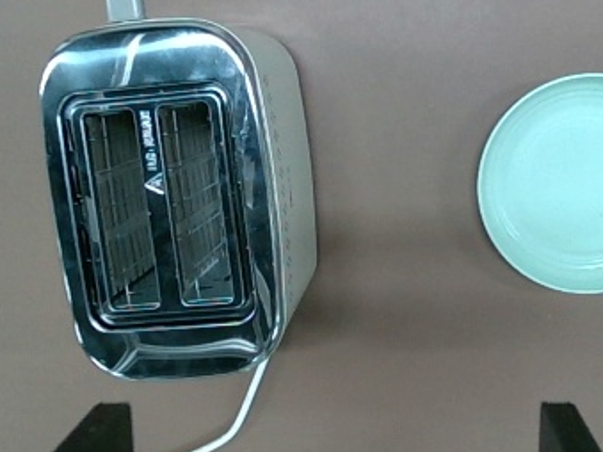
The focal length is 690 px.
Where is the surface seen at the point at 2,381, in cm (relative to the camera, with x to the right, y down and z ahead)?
(-29.6, 15.3, 74.6)

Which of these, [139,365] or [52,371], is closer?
[139,365]

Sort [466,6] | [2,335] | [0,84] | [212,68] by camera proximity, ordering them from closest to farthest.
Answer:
[212,68], [466,6], [0,84], [2,335]

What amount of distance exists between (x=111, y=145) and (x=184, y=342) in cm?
14.6

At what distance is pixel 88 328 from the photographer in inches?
19.88

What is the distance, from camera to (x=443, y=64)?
601 mm

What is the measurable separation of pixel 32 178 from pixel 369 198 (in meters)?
0.32

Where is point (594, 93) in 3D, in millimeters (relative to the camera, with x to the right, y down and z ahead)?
(259, -116, 576)

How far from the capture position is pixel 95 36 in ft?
1.51

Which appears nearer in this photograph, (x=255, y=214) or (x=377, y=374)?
(x=255, y=214)

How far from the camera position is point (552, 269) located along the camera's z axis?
2.016ft

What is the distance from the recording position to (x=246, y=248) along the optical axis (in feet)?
1.56

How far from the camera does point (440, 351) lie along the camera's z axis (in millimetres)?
664

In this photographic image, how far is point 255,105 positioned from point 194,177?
0.254 feet

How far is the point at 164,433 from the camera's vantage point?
0.73 metres

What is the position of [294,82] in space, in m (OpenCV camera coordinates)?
(-0.006, -0.124, 0.593)

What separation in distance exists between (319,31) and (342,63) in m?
0.04

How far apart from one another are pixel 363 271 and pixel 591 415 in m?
0.26

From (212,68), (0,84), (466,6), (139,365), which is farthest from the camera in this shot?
(0,84)

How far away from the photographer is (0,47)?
0.67 m

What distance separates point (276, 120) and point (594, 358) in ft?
1.27

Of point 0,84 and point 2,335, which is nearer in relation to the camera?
point 0,84

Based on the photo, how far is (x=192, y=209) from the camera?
0.50 meters
